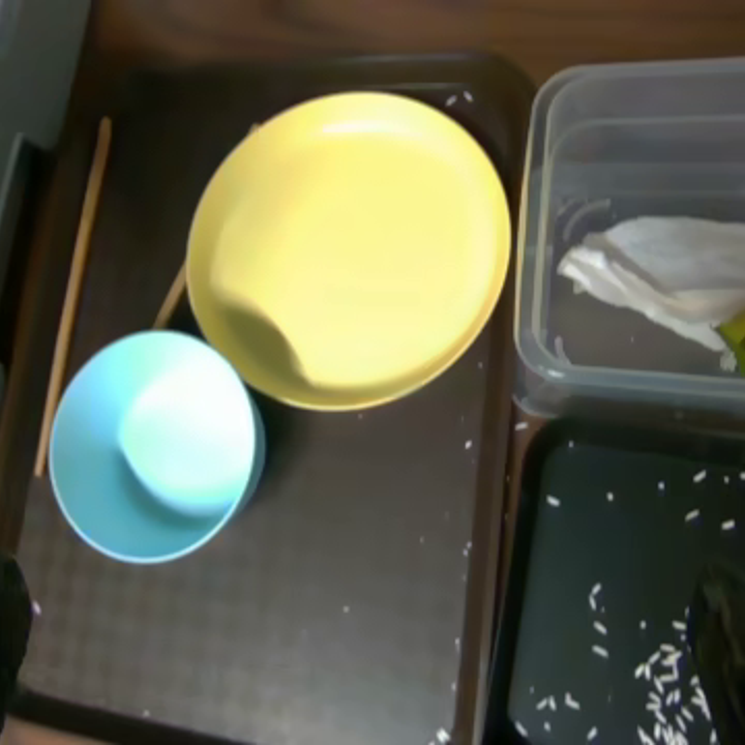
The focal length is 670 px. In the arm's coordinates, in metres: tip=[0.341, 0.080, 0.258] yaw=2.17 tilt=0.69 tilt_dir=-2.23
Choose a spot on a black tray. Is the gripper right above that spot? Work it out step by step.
Black tray: pixel (563, 683)
Where the gripper would land: (480, 549)
Gap right in the image ~ 0.038 m
Gap up in the image ~ -0.063 m
Image right, in the arm's axes = (cos(yaw), sin(yaw)) = (cos(2.17), sin(2.17)) = (-0.564, 0.826)
Image up, in the arm's axes = (-sin(yaw), cos(yaw)) = (-0.826, -0.564)
Move = gap right * image right + gap up * image up = 0.038 * (-0.564, 0.826) + (-0.063) * (-0.826, -0.564) = (0.031, 0.067) m
Target = tip + move = (0.341, 0.080) + (0.031, 0.067) = (0.372, 0.147) m
Distance to move = sqrt(0.031**2 + 0.067**2) = 0.074 m
Lined up (within 0.02 m)? 0.074 >= 0.02, so no
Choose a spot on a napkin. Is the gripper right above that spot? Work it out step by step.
Napkin: pixel (667, 270)
Where the gripper would land: (480, 549)
Gap right in the image ~ 0.097 m
Gap up in the image ~ 0.133 m
Image right, in the arm's axes = (cos(yaw), sin(yaw)) = (cos(2.17), sin(2.17)) = (-0.564, 0.826)
Image up, in the arm's axes = (-sin(yaw), cos(yaw)) = (-0.826, -0.564)
Move = gap right * image right + gap up * image up = 0.097 * (-0.564, 0.826) + 0.133 * (-0.826, -0.564) = (-0.165, 0.005) m
Target = tip + move = (0.341, 0.080) + (-0.165, 0.005) = (0.176, 0.085) m
Distance to move = sqrt((-0.165)**2 + 0.005**2) = 0.165 m
Lined up (within 0.02 m)? 0.165 >= 0.02, so no
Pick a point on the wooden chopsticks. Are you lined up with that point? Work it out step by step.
Wooden chopsticks: pixel (77, 270)
Where the gripper would land: (480, 549)
Gap right in the image ~ -0.249 m
Gap up in the image ~ 0.170 m
Image right, in the arm's axes = (cos(yaw), sin(yaw)) = (cos(2.17), sin(2.17)) = (-0.564, 0.826)
Image up, in the arm's axes = (-sin(yaw), cos(yaw)) = (-0.826, -0.564)
Move = gap right * image right + gap up * image up = -0.249 * (-0.564, 0.826) + 0.170 * (-0.826, -0.564) = (0.000, -0.302) m
Target = tip + move = (0.341, 0.080) + (0.000, -0.302) = (0.341, -0.222) m
Distance to move = sqrt(0.000**2 + (-0.302)**2) = 0.302 m
Lined up (within 0.02 m)? 0.302 >= 0.02, so no
